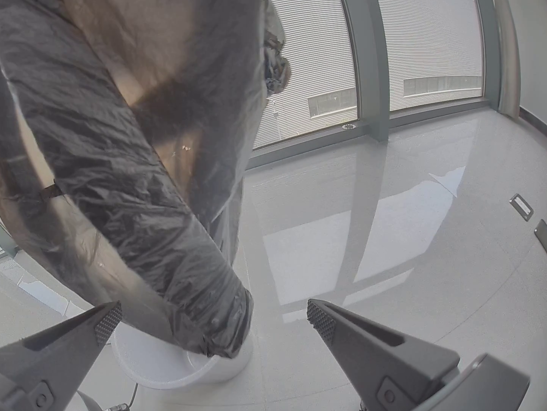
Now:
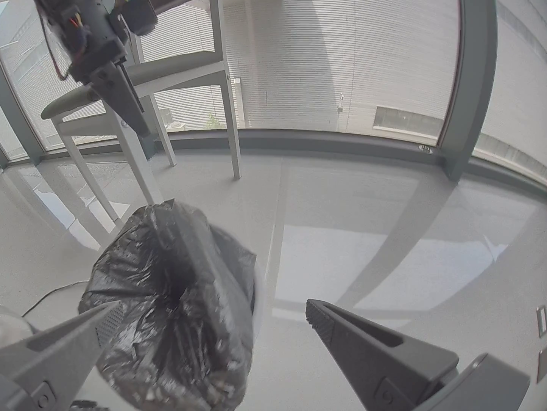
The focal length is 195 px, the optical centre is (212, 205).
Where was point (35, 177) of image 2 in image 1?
[15, 269]
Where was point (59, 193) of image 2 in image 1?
[46, 277]
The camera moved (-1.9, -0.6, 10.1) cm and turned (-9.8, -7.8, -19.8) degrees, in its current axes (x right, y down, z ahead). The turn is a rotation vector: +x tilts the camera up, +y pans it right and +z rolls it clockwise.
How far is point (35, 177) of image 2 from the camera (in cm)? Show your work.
In image 1: (15, 269)
Lens distortion: too large to triangulate
Depth by eye ≈ 123.6 cm
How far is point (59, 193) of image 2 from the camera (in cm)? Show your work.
In image 1: (46, 277)
Lens distortion: too large to triangulate
Depth by eye ≈ 94.4 cm
